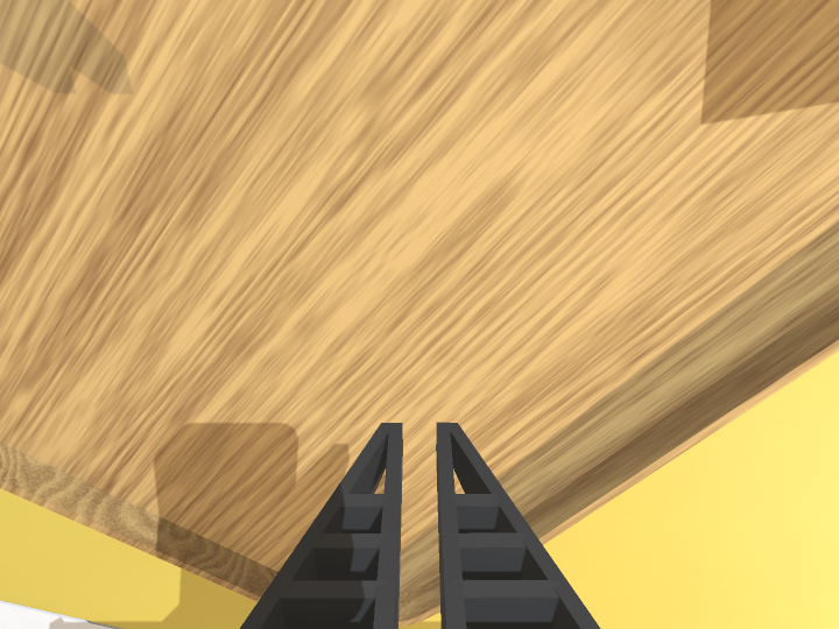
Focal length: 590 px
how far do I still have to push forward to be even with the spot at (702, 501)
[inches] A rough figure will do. Looks like 2 in.
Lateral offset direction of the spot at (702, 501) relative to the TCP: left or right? The answer is right.
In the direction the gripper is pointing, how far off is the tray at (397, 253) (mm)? Looks like 42 mm.
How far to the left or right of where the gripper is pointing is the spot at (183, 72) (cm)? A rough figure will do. Roughly 5 cm left.
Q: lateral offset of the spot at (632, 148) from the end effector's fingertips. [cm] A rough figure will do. Roughly 4 cm right for the spot at (632, 148).
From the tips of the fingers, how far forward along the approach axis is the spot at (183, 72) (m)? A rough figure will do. Roughly 0.04 m.
